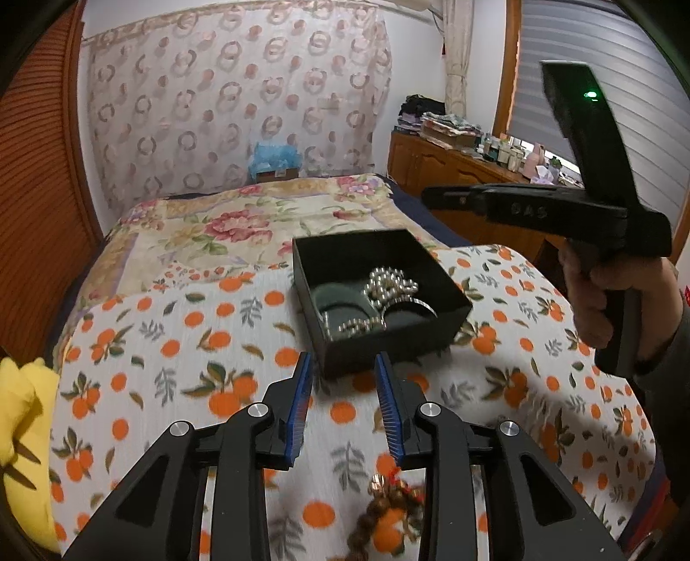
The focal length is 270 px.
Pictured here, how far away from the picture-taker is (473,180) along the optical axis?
135.8 cm

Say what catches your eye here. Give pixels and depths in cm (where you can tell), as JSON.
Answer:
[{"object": "green bangle", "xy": [341, 298]}, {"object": "silver bead strand", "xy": [390, 283]}, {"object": "brown bead bracelet", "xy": [388, 514]}, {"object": "metal bangle", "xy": [410, 309]}, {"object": "orange-print cloth", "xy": [181, 345], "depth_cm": 21.3}]

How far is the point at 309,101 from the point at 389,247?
188.6 centimetres

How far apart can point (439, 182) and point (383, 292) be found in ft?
5.540

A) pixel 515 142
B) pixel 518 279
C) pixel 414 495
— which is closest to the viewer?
pixel 414 495

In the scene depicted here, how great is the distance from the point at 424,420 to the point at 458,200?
14.8 cm

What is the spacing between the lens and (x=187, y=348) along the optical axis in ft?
0.695

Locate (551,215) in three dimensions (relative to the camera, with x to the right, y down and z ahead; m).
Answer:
(0.100, -0.037, 0.095)

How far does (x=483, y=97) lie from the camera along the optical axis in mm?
1386

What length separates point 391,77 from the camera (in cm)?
158.0

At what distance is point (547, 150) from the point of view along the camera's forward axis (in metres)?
1.161

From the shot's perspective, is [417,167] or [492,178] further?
[417,167]

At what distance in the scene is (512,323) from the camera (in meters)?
0.271

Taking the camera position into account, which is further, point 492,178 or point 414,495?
point 492,178

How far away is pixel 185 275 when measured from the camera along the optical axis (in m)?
0.671

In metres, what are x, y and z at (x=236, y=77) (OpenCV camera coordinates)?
(-0.741, -1.476, 1.245)

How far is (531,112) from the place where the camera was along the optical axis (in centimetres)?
113.7

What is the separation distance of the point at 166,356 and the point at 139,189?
6.617 ft
